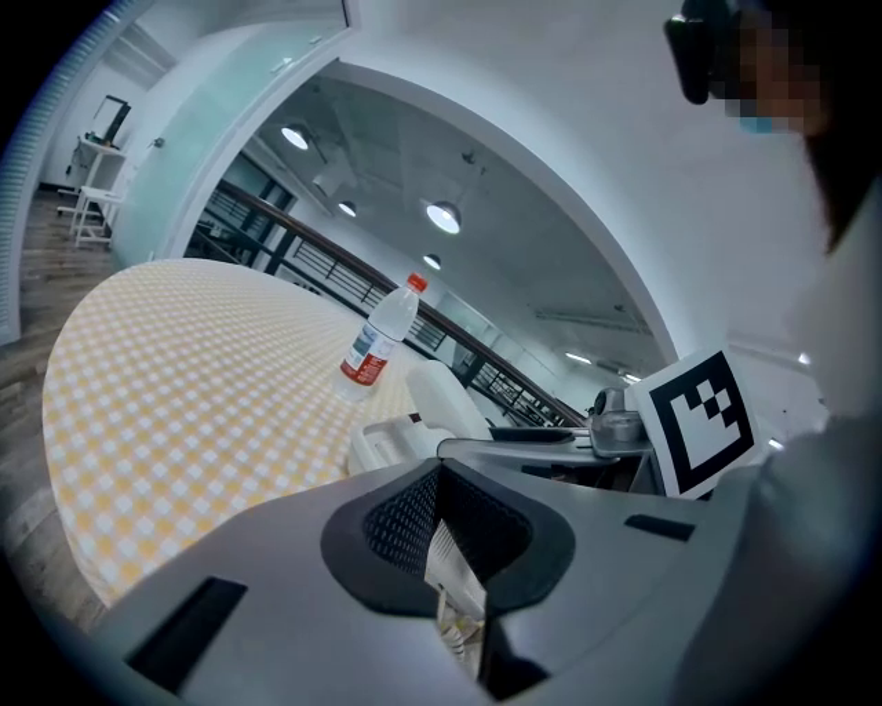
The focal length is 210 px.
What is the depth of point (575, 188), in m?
0.967
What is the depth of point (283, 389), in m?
0.237
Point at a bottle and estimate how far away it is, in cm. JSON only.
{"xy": [390, 321], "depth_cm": 30.0}
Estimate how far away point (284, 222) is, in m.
0.903
